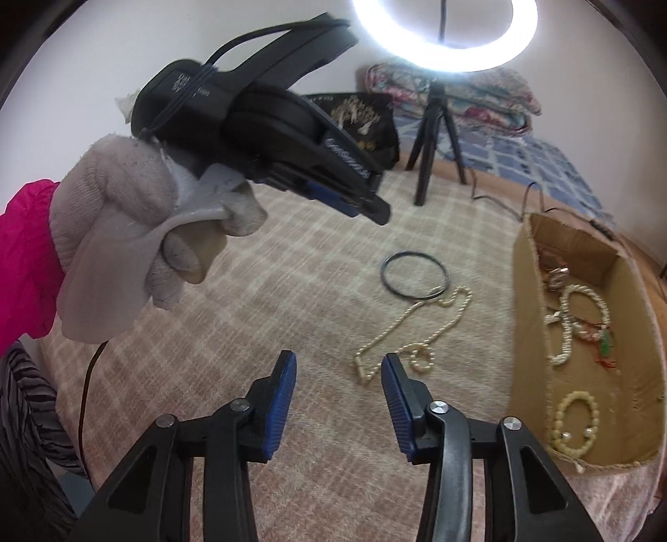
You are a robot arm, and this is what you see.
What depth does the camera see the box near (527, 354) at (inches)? 5.8 in.
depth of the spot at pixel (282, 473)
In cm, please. 13.8 cm.
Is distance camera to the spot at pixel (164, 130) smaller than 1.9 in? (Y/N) N.
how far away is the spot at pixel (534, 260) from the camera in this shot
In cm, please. 16.8 cm.
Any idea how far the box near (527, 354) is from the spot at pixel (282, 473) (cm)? 19.3 cm.
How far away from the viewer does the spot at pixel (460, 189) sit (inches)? 14.7 in.
